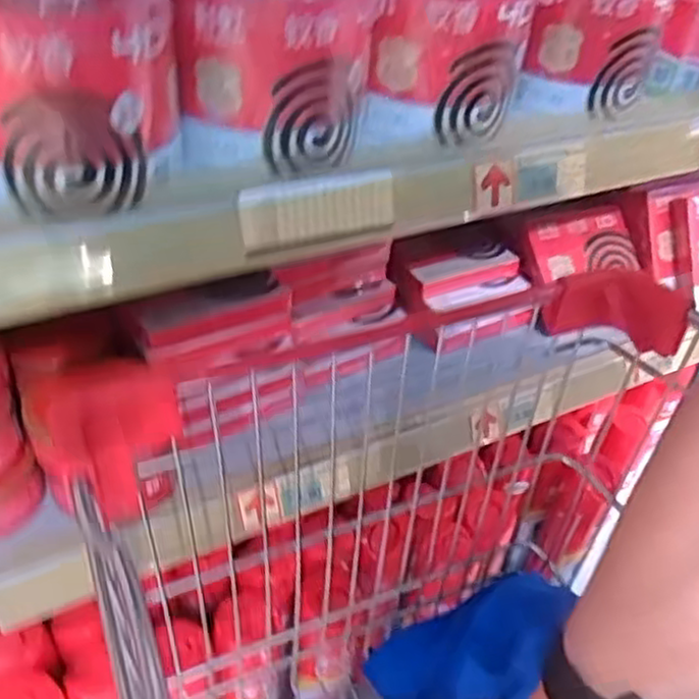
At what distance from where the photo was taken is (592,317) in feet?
1.667

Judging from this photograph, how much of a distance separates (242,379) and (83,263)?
0.255m

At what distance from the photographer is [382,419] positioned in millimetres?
706

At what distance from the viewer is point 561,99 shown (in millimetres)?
598

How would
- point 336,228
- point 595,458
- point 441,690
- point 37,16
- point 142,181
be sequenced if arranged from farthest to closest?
point 595,458 → point 441,690 → point 336,228 → point 142,181 → point 37,16

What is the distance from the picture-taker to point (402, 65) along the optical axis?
0.527 m

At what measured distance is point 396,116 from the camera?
21.11 inches

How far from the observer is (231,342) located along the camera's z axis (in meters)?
0.664

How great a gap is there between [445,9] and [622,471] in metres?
0.578

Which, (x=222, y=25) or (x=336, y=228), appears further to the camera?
(x=336, y=228)

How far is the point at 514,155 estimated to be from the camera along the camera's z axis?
0.561 meters

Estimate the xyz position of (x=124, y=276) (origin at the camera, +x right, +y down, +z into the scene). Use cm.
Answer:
(-13.0, -4.1, 43.4)

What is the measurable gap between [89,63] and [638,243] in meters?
0.685

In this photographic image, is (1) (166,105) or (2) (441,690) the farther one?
(2) (441,690)

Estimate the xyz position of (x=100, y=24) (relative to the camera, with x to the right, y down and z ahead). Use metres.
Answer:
(-0.128, -0.165, 0.397)

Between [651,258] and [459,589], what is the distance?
479 millimetres

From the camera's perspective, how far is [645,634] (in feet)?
0.993

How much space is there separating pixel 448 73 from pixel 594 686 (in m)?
0.398

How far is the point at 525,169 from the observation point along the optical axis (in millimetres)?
566

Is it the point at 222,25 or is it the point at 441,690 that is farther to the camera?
the point at 441,690

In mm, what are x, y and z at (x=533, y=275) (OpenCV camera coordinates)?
(208, -82, 852)

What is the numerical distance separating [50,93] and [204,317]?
0.894ft

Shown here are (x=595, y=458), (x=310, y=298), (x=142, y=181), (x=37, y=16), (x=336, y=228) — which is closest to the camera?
(x=37, y=16)
